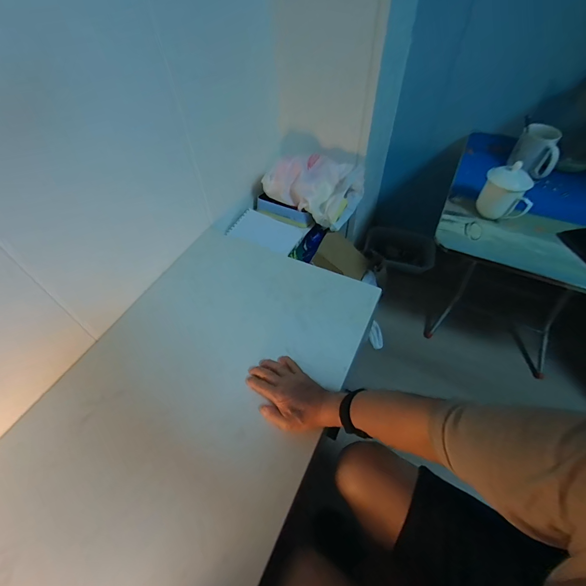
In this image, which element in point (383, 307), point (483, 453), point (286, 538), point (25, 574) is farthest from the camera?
point (383, 307)

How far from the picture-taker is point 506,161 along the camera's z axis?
995 millimetres

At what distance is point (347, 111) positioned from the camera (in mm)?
902

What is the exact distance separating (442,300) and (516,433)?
1192 millimetres

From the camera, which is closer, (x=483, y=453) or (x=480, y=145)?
(x=483, y=453)

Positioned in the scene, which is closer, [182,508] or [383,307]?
[182,508]

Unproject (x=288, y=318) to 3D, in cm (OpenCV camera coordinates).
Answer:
(-0.9, 5.7, 69.4)

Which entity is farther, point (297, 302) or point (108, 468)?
point (297, 302)

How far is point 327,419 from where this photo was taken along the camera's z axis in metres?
0.522

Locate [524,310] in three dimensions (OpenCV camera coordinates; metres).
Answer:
(0.830, 0.063, 1.125)

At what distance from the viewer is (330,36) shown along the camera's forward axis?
78.6 cm

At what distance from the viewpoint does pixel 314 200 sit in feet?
3.100

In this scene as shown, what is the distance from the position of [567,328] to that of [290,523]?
1076mm

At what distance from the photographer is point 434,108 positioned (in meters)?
1.134

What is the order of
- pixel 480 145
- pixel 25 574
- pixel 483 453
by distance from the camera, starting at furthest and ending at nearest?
1. pixel 480 145
2. pixel 25 574
3. pixel 483 453

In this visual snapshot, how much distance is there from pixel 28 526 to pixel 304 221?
904mm

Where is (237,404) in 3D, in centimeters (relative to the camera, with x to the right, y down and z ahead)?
(-10.1, 20.4, 57.6)

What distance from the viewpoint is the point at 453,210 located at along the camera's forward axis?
0.810m

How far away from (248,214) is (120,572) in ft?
2.852

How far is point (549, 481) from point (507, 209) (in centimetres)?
70.6

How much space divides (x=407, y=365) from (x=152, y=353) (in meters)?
0.911

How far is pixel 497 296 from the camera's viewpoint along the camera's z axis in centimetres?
117.5

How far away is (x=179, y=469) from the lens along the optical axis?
524 millimetres
